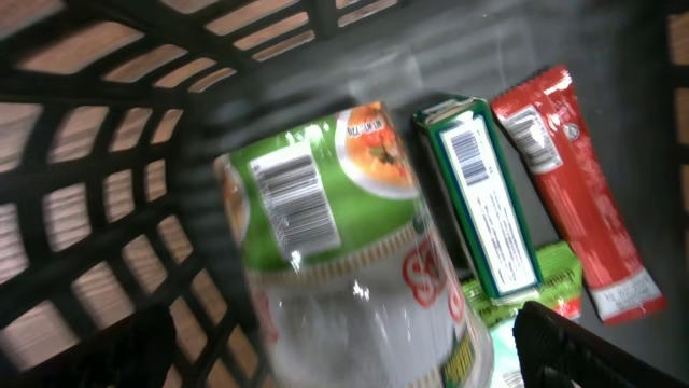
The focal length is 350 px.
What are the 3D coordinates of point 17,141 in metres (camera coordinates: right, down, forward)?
(-0.078, -0.013, 0.082)

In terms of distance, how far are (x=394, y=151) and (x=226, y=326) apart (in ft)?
0.40

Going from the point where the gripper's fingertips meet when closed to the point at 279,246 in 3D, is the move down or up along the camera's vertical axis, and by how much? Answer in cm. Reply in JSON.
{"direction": "up", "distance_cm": 1.8}

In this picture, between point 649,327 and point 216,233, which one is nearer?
point 216,233

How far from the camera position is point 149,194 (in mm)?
145

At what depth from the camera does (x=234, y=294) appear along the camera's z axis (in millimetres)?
184

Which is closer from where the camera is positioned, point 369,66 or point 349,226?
point 349,226

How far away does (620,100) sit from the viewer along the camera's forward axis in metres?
0.17

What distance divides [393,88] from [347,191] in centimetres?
7.8

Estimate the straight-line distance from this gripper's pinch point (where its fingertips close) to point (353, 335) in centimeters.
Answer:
1.6

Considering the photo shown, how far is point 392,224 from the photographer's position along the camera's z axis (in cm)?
11.2

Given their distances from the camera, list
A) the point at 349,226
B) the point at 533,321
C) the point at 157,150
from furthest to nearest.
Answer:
the point at 157,150 > the point at 349,226 > the point at 533,321

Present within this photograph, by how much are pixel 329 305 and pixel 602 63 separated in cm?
16.8

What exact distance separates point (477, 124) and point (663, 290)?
0.539ft

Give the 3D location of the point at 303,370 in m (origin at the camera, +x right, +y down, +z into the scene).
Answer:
(-0.014, 0.060, 0.118)

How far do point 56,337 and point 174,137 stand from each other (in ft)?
0.28

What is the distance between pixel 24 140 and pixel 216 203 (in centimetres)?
9.4

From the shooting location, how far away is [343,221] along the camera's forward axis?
106 mm

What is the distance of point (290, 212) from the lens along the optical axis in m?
0.11

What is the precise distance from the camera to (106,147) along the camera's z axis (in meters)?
0.11

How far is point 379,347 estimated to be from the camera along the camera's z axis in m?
0.11

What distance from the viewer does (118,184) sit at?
0.13m

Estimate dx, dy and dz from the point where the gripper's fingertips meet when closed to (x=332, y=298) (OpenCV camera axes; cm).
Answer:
(-0.3, -0.2, 1.2)

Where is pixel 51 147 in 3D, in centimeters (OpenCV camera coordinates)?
(-7.8, -1.3, 9.2)

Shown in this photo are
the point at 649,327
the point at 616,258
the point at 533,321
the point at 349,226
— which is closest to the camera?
the point at 533,321

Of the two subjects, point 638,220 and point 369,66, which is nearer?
point 369,66

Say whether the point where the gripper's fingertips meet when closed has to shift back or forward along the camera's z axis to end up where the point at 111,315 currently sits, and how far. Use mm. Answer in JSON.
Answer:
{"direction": "forward", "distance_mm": 22}
